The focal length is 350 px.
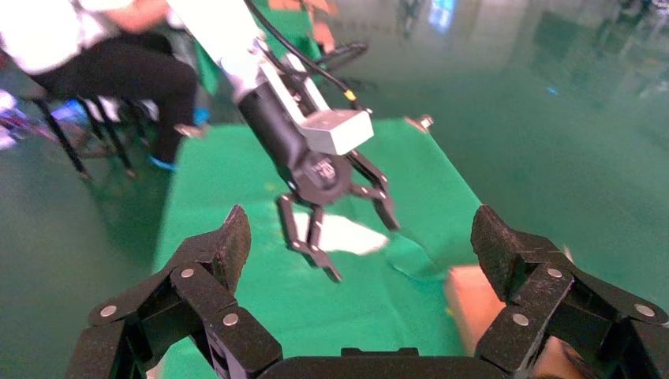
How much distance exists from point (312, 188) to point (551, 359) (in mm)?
413

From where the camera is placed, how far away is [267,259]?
0.55 metres

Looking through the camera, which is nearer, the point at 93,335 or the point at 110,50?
the point at 93,335

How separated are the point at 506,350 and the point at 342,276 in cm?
48.0

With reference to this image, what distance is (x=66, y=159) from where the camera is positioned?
5.612ft

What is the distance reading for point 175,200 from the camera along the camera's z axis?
634 mm

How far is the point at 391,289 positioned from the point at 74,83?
1.20 m

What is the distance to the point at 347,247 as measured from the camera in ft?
1.92

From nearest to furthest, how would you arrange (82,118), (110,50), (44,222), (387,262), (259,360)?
(259,360) → (387,262) → (110,50) → (44,222) → (82,118)

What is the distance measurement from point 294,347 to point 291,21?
1244mm

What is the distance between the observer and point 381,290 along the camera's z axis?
0.53 metres

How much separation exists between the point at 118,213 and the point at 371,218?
1319mm

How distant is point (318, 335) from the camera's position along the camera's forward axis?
467 mm

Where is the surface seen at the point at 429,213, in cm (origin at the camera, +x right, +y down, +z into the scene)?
(18.1, 3.9, 67.1)

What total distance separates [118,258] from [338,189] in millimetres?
1321

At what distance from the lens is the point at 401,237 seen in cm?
61.2

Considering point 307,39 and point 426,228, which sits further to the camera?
point 307,39

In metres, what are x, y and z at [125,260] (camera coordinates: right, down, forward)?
(-0.816, 0.261, 1.321)

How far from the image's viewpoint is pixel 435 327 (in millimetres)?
491

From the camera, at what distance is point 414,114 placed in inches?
80.22

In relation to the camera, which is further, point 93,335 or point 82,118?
point 82,118

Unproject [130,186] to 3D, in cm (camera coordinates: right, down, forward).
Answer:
(-96.9, -3.1, 160.7)

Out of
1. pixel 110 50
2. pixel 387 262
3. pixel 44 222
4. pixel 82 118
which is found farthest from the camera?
pixel 82 118
